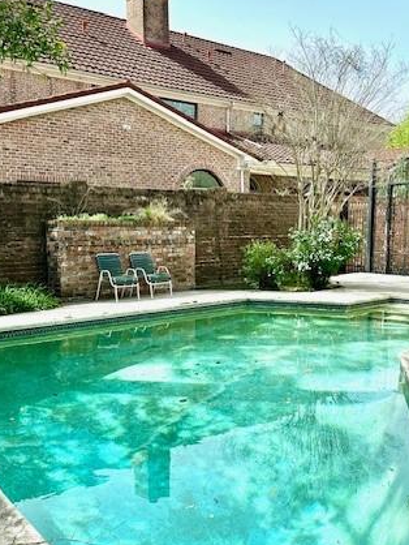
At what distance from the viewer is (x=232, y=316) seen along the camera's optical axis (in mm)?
10314

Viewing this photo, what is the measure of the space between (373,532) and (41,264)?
28.5 ft

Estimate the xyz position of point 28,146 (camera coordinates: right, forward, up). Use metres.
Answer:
(-3.88, 12.60, 2.76)

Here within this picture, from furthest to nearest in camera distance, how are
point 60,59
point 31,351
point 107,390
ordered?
point 31,351, point 107,390, point 60,59

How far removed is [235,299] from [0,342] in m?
4.53

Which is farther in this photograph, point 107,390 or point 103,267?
point 103,267

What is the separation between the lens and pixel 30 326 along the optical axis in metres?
8.29

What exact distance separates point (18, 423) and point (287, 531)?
2.90 meters

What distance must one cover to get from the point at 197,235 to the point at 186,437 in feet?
27.6

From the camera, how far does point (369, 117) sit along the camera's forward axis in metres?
13.9

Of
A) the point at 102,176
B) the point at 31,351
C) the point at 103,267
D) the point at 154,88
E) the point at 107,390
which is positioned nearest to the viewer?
the point at 107,390

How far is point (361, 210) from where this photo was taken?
15752mm

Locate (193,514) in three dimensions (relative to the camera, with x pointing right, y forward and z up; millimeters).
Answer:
(-68, 3523, -1502)

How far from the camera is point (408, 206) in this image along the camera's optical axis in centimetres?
1497

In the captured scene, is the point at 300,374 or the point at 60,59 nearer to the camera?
the point at 60,59

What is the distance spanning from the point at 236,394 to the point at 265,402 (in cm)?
38

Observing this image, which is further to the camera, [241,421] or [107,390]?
[107,390]

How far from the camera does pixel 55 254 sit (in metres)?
10.7

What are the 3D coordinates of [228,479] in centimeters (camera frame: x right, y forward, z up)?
(17, 402, -147)

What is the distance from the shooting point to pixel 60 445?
4710mm

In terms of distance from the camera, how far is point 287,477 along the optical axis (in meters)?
4.04

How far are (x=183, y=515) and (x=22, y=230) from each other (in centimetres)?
805

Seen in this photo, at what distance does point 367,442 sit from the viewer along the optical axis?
4.67 m
